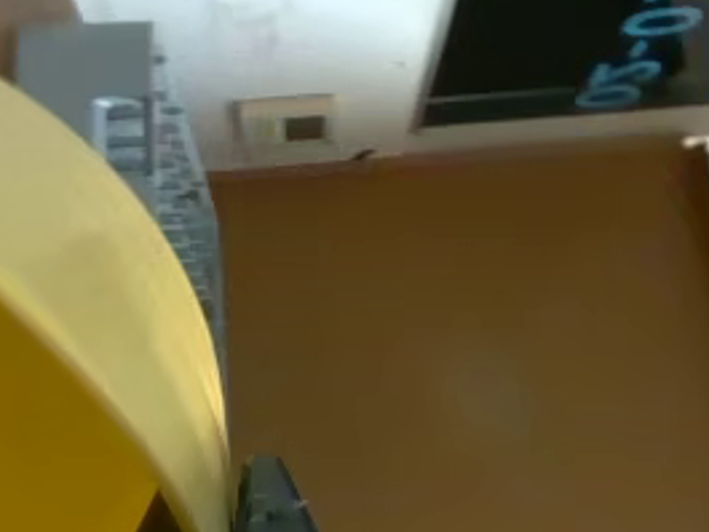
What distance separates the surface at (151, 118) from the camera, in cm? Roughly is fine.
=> 61 cm.
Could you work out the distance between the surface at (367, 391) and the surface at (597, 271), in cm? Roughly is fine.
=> 37 cm.
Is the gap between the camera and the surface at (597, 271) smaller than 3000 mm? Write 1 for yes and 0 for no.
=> 1
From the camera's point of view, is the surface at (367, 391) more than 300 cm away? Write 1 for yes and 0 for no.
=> 0
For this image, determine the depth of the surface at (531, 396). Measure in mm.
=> 1206 mm.
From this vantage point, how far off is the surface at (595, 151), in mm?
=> 1323 mm.
